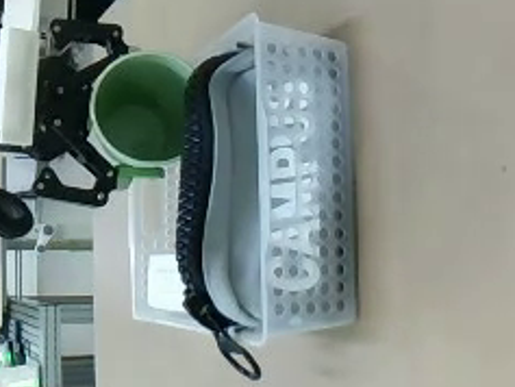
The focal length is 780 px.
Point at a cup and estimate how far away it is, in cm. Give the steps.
Pixel: (137, 96)
Edges: (129, 182), (144, 52)
Span in the image = sqrt((144 - 129)^2 + (182 - 52)^2) = 131 px
True span ≈ 10.2 cm
Depth = focal length * true span / span in the image = 780 * 10.2 / 131 = 60.7 cm
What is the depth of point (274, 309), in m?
0.49
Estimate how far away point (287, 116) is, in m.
0.50
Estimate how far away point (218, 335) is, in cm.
51.7
